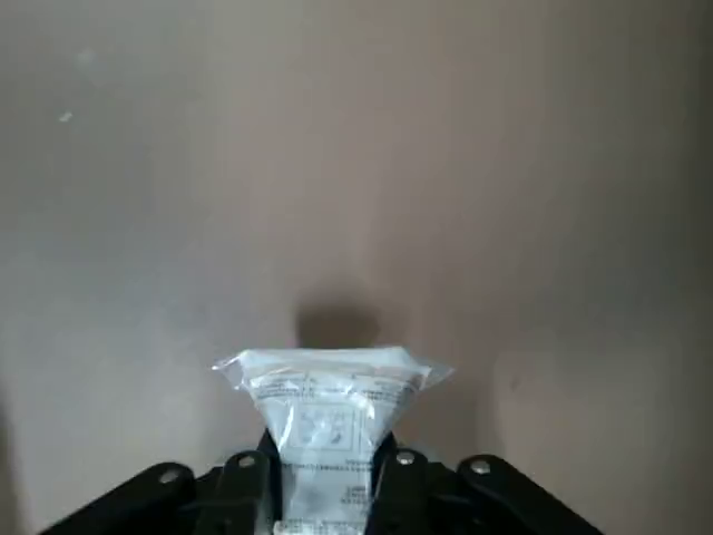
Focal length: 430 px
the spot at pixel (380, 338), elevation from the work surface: 0.0 centimetres.
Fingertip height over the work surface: 2.2 centimetres.
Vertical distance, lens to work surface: 16.6 centimetres.
